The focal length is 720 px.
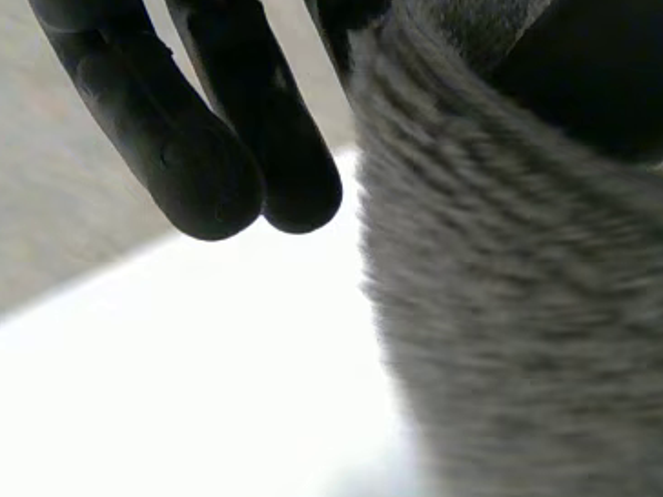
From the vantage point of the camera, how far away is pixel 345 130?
2.170 ft

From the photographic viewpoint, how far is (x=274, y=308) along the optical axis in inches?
19.47

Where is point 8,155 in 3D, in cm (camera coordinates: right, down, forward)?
(-26.2, -7.6, 61.5)

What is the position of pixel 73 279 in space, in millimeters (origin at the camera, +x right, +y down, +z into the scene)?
(-223, 27, 655)

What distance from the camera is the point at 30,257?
64.3cm

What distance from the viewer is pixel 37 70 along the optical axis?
59.9 cm

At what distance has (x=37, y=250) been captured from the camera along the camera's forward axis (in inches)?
25.30

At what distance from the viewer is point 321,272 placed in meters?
0.508

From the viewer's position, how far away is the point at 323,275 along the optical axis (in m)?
0.503

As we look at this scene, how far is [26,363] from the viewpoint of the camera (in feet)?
1.901

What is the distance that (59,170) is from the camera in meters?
0.626
